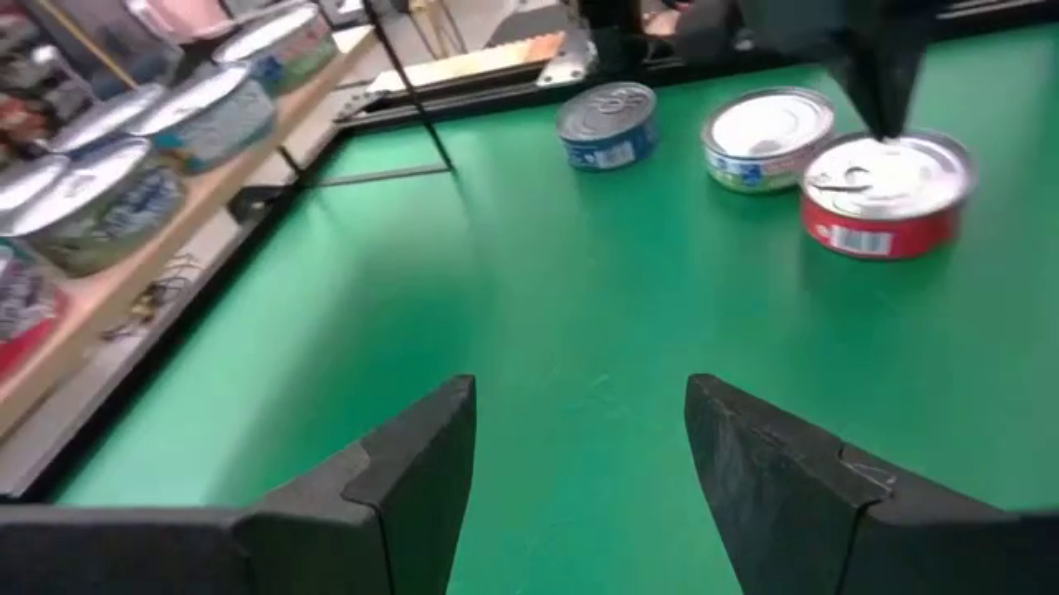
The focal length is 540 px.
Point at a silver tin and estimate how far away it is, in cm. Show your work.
Position in the image: (116, 197)
Endpoints: (47, 257), (158, 159)
Size in the image = sqrt((158 - 47)**2 + (257 - 159)**2) = 148 px
Physical size ~ 7.5 cm
Distance = focal length * physical size / size in the image = 540 * 7.5 / 148 = 27.4 cm
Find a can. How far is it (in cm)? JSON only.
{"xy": [887, 189], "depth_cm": 29.5}
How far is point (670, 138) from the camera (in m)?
0.45
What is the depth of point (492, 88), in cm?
62.3
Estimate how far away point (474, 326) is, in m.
0.38
